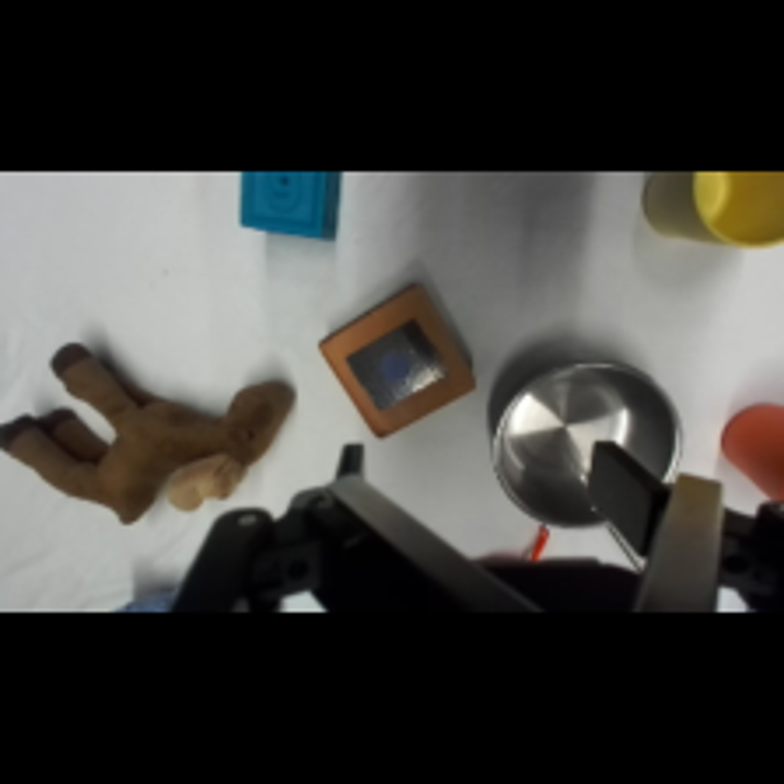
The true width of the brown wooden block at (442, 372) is 85 millimeters.
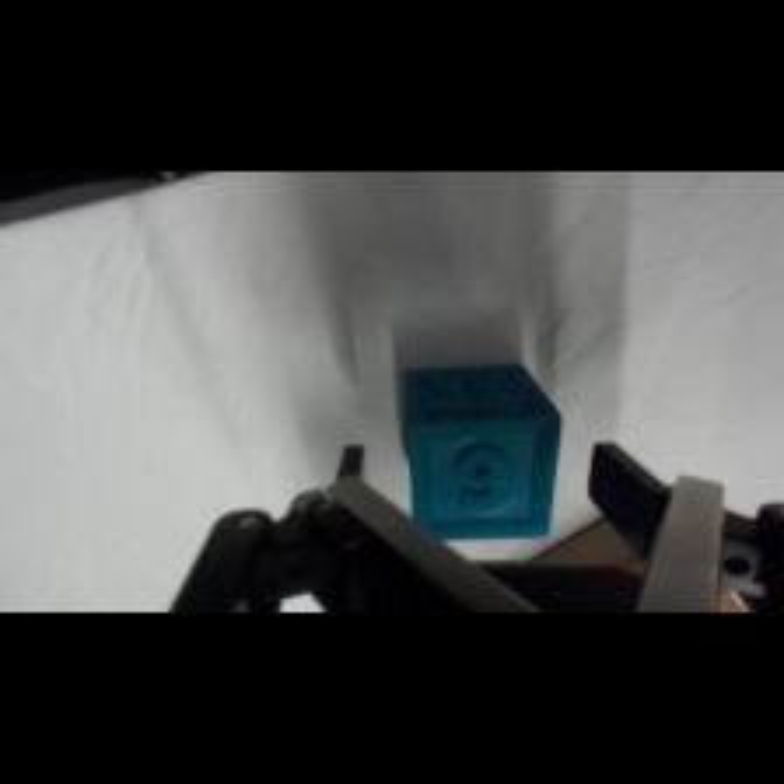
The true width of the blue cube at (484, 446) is 55 millimeters.
